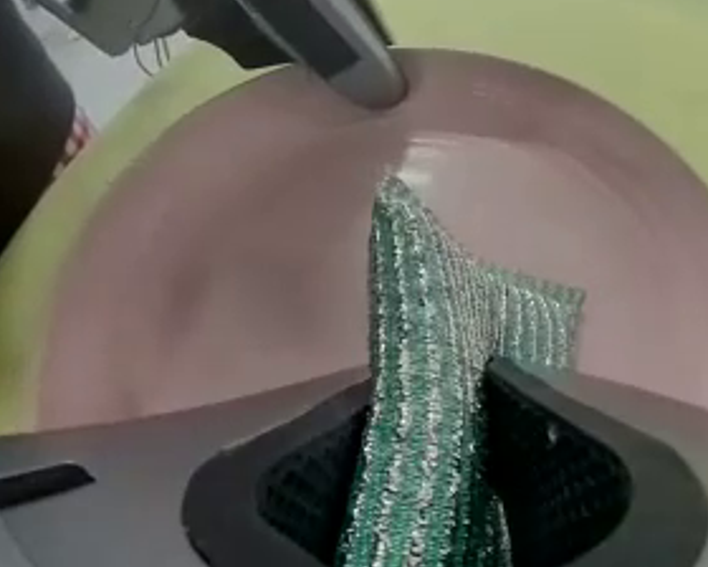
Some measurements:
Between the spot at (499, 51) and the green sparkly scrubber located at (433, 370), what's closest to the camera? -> The green sparkly scrubber located at (433, 370).
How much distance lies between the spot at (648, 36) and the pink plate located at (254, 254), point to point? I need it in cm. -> 32.3cm.
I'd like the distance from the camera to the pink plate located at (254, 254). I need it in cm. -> 17.0cm.
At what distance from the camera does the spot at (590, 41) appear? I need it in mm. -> 204mm.
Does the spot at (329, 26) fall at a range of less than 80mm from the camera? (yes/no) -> No.
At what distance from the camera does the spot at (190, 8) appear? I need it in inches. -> 5.3in.
